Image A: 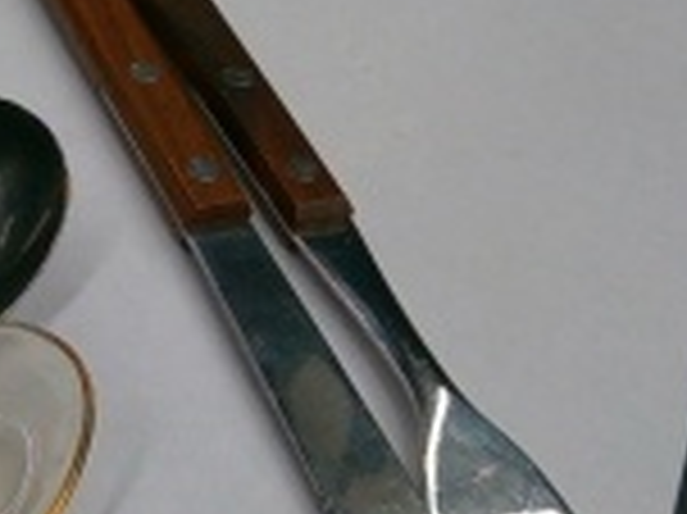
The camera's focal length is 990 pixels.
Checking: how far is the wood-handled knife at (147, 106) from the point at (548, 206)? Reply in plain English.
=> From the wood-handled knife at (147, 106) to the point at (548, 206) it is 8.4cm.
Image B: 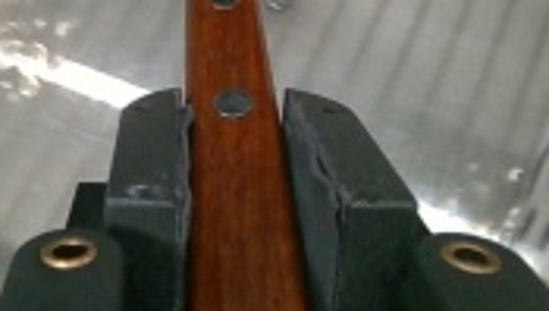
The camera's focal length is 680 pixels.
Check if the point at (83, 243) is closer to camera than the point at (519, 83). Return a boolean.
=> true
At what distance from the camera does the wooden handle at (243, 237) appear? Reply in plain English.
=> Relative to the camera, the wooden handle at (243, 237) sits at a depth of 8.6cm.
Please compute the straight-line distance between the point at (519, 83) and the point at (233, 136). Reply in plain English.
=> Measured point to point, the point at (519, 83) and the point at (233, 136) are 11.0cm apart.
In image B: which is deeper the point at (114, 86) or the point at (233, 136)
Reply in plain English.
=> Between the point at (114, 86) and the point at (233, 136), the one lying at greater depth is the point at (114, 86).
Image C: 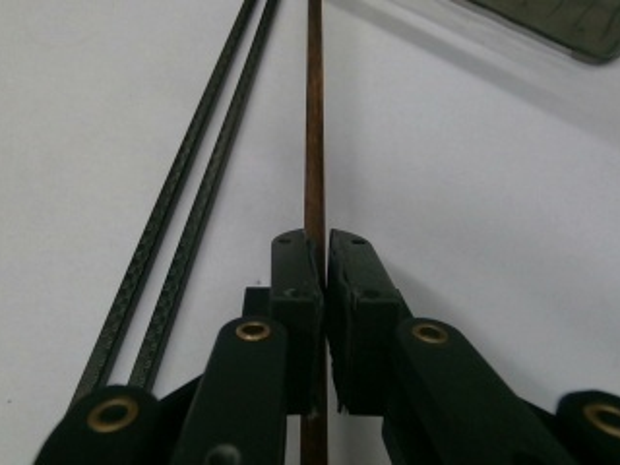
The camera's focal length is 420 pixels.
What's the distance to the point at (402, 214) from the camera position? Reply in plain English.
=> The point at (402, 214) sits 13.6cm from the camera.
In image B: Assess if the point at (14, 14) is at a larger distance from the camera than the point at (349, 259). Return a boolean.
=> true
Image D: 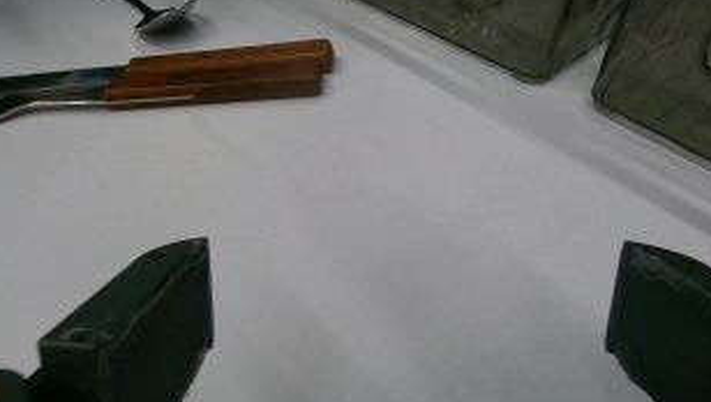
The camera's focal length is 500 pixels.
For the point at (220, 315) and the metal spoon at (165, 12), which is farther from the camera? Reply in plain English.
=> In terms of distance to the camera, between the point at (220, 315) and the metal spoon at (165, 12) the larger belongs to the metal spoon at (165, 12).
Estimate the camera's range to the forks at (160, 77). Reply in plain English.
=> From where the picture was taken, the forks at (160, 77) is about 23.4cm away.
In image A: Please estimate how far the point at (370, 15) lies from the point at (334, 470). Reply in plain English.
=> The Euclidean distance from the point at (370, 15) to the point at (334, 470) measures 12.9cm.
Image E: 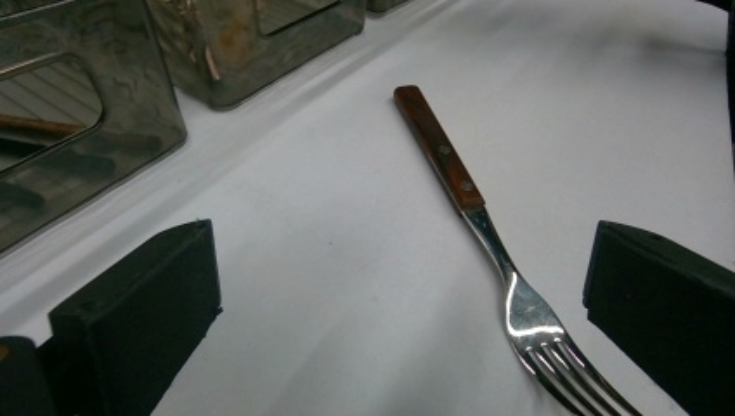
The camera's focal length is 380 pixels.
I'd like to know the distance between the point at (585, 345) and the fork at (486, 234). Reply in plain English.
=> From the point at (585, 345) to the fork at (486, 234) it is 5.8cm.
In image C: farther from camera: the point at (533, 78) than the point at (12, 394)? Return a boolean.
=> true
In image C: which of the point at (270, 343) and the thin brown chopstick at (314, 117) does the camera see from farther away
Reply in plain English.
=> Looking at the point at (270, 343) and the thin brown chopstick at (314, 117), the one further back is the thin brown chopstick at (314, 117).
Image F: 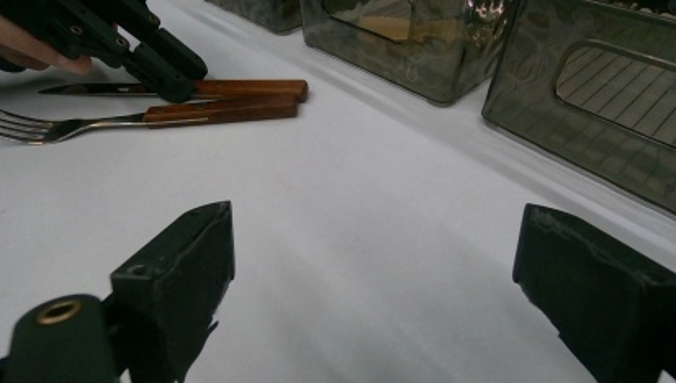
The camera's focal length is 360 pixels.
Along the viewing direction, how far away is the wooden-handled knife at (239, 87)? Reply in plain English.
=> The wooden-handled knife at (239, 87) is at a depth of 23.9cm.
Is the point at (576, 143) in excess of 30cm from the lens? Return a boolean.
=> false
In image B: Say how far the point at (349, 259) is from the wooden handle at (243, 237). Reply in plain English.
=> A string stretched from the point at (349, 259) to the wooden handle at (243, 237) would measure 1.6cm.
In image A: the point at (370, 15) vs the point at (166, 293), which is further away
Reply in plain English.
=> Between the point at (370, 15) and the point at (166, 293), the object deeper in the scene is the point at (370, 15).
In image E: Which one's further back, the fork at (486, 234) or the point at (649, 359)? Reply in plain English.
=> In terms of distance to the camera, between the fork at (486, 234) and the point at (649, 359) the larger belongs to the fork at (486, 234).
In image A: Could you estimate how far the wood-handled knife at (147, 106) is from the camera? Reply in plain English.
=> The wood-handled knife at (147, 106) lies at roughly 18.6cm from the camera.
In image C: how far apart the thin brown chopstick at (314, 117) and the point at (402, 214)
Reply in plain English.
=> The distance separating the thin brown chopstick at (314, 117) and the point at (402, 214) is roughly 4.4cm.
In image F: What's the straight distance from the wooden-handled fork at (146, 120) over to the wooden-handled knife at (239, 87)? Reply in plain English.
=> The 3D distance between the wooden-handled fork at (146, 120) and the wooden-handled knife at (239, 87) comes to 6.3cm.
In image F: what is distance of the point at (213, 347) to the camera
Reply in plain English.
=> Relative to the camera, the point at (213, 347) sits at a depth of 13.2cm.
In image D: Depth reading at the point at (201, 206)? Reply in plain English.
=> The point at (201, 206) lies at roughly 18.5cm from the camera.
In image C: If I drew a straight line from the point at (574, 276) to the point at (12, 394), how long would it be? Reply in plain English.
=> From the point at (574, 276) to the point at (12, 394) it is 16.4cm.
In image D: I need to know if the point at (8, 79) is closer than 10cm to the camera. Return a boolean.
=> false
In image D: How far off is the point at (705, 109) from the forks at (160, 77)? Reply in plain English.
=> The distance from the forks at (160, 77) to the point at (705, 109) is 22.1cm.
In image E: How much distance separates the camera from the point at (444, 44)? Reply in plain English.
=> Seen from the camera, the point at (444, 44) lies at a depth of 29.8cm.
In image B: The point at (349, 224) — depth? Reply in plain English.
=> Seen from the camera, the point at (349, 224) lies at a depth of 7.5cm.
